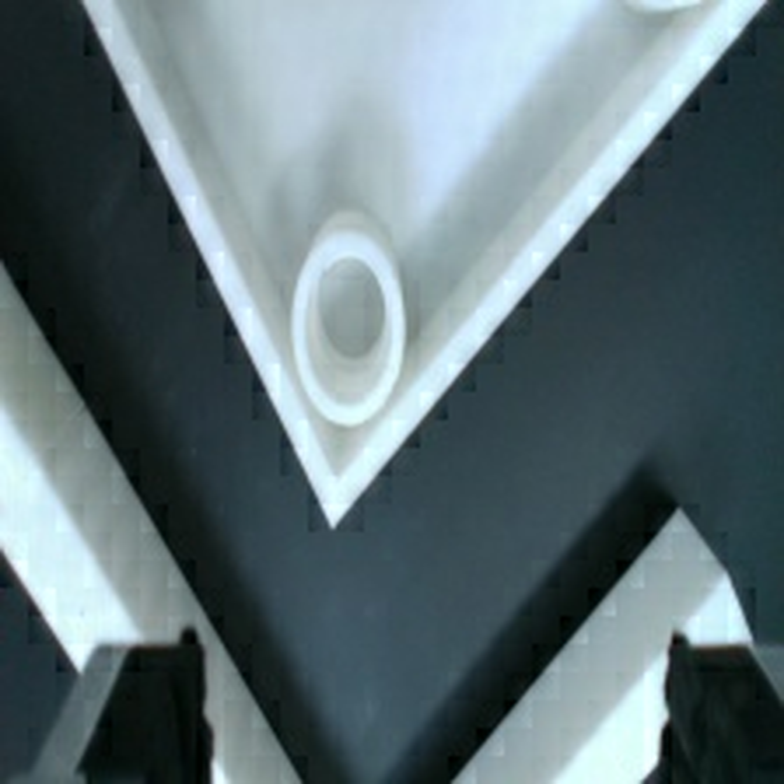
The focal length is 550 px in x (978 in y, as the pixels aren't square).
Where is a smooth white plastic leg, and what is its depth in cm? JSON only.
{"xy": [348, 390], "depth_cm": 16.9}
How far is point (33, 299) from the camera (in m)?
0.18
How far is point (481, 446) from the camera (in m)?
0.20
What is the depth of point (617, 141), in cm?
15.3
